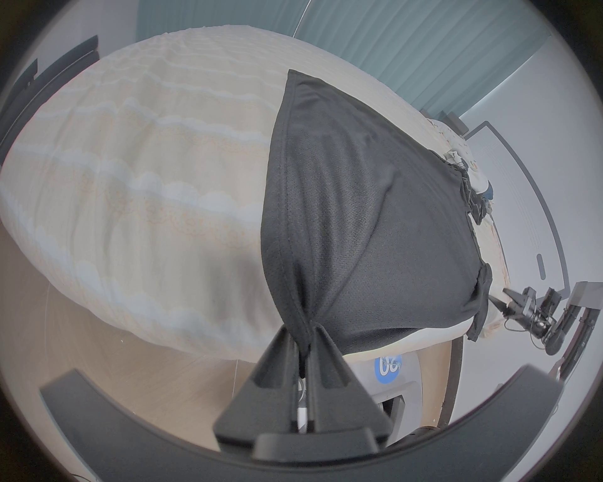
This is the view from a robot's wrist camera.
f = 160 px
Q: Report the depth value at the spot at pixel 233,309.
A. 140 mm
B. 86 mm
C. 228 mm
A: B. 86 mm
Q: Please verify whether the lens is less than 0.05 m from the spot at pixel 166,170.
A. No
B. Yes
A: A. No
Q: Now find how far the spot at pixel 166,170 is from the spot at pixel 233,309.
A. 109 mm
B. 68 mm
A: A. 109 mm
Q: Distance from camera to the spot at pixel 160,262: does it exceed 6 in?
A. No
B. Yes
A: A. No
